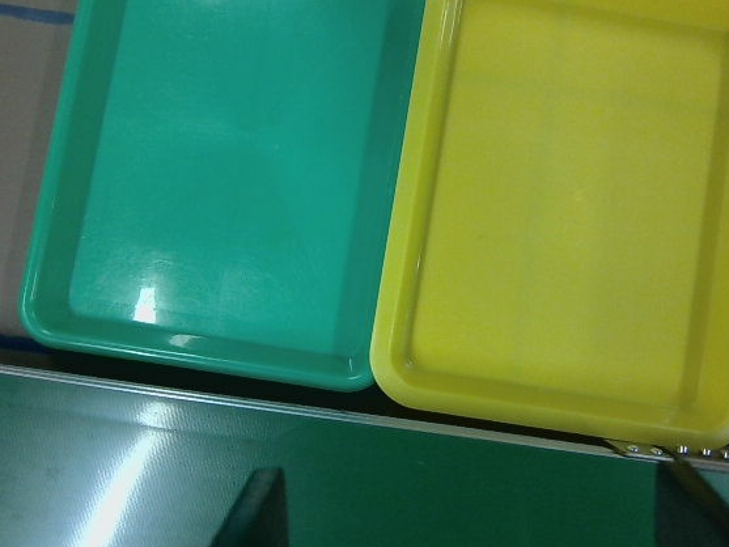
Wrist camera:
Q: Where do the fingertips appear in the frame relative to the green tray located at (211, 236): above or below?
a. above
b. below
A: b.
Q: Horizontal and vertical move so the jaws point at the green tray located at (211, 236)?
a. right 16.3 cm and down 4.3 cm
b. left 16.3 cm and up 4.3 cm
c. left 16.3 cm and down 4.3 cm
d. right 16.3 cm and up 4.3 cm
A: b.
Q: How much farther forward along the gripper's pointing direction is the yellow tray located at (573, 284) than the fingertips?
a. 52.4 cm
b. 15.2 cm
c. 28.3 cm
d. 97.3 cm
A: c.
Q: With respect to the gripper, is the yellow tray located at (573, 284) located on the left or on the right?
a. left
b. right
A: b.
